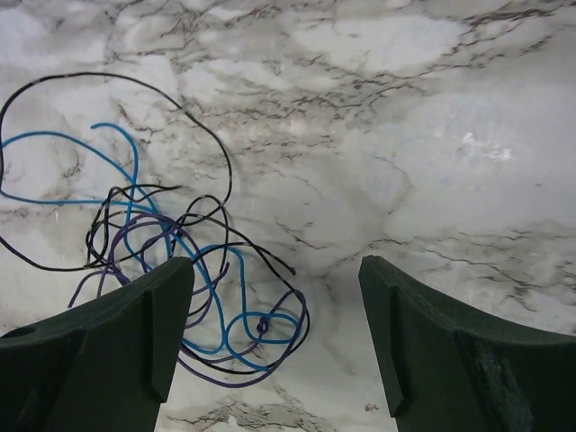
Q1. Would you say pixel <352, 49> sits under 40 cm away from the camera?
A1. Yes.

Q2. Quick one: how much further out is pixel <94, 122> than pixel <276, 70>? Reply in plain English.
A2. Approximately 2.8 cm.

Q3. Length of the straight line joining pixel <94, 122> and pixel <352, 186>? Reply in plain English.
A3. About 15.2 cm.

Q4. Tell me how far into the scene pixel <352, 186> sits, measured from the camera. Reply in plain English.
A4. It's about 17.5 cm away.

